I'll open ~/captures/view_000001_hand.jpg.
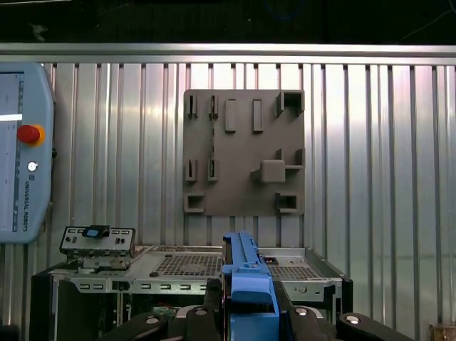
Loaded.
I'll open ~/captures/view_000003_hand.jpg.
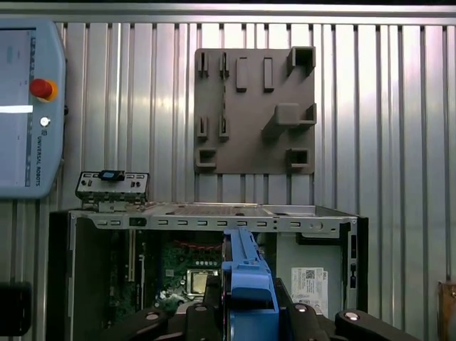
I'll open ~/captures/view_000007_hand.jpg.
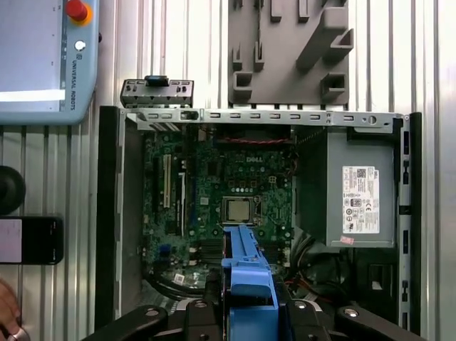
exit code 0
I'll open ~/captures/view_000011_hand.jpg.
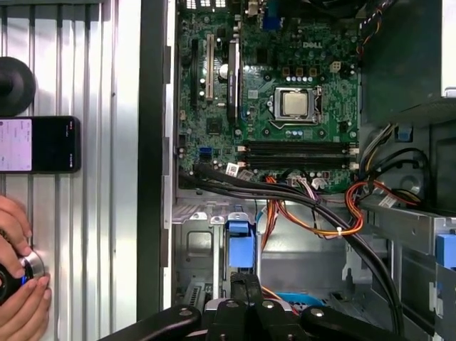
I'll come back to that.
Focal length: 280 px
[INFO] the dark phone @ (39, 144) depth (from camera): 38 cm
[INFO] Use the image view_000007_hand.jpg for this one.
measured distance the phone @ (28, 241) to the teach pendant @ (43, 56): 30 cm
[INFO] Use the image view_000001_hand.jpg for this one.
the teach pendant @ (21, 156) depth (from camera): 45 cm
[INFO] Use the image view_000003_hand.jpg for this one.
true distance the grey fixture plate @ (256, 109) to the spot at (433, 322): 48 cm
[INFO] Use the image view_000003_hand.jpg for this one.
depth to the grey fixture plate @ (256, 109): 48 cm
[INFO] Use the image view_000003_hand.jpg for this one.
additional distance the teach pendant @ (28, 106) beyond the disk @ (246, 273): 32 cm
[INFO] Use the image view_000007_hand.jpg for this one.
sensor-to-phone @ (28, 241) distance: 46 cm
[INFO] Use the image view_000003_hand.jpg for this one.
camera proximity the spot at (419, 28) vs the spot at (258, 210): the spot at (258, 210)
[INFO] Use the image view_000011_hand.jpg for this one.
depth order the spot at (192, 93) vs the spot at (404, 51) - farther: the spot at (192, 93)
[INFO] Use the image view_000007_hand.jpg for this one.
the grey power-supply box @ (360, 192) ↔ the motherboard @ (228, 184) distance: 20 cm
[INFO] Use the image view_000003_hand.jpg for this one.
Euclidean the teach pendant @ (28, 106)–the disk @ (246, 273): 49 cm
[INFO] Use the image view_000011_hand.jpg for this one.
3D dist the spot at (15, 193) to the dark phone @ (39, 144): 8 cm
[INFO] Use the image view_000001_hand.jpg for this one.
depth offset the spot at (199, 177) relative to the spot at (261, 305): 36 cm
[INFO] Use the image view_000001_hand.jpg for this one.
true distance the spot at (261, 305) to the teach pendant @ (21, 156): 48 cm
